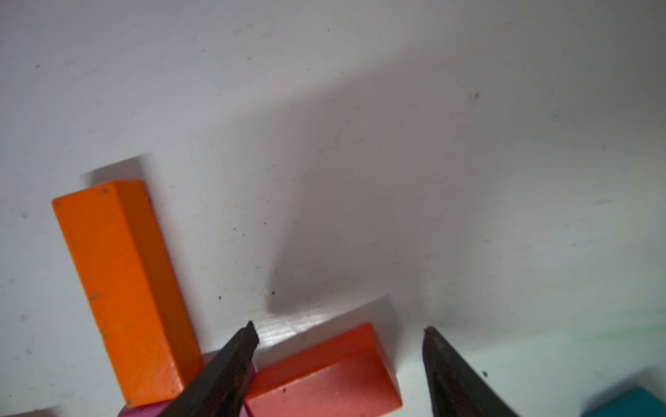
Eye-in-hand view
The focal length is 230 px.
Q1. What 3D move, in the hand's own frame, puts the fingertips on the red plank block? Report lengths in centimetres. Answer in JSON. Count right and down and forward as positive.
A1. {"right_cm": -0.4, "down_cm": 1.2, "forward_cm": -0.6}

